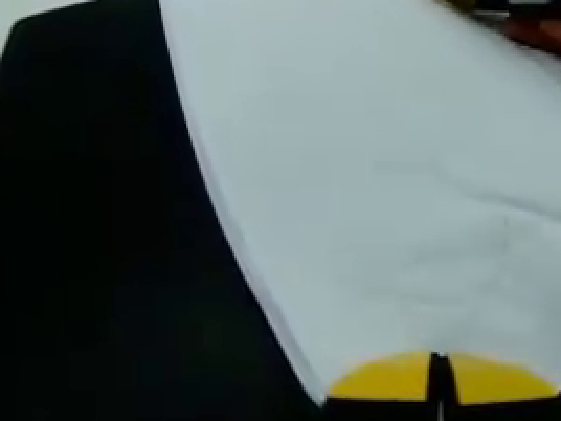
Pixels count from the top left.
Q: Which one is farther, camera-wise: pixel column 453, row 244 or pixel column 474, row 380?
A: pixel column 453, row 244
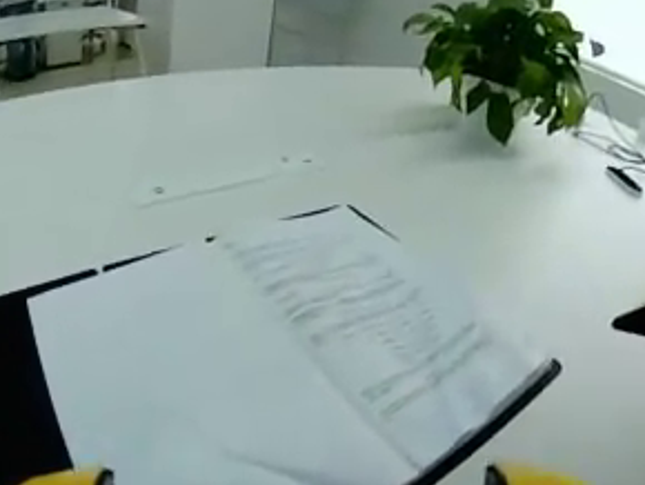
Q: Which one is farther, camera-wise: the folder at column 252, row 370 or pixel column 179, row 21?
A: pixel column 179, row 21
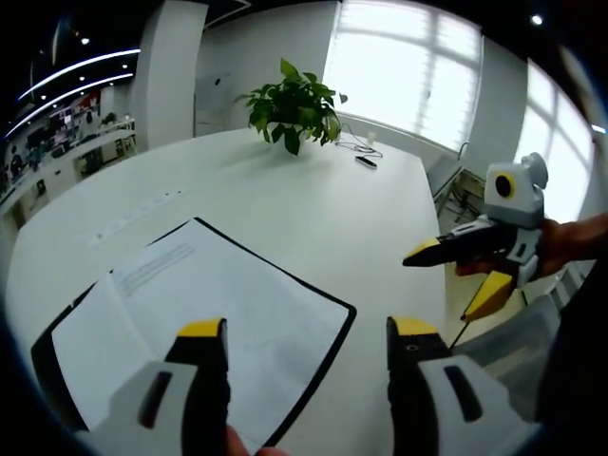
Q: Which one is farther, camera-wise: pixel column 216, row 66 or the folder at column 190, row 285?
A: pixel column 216, row 66
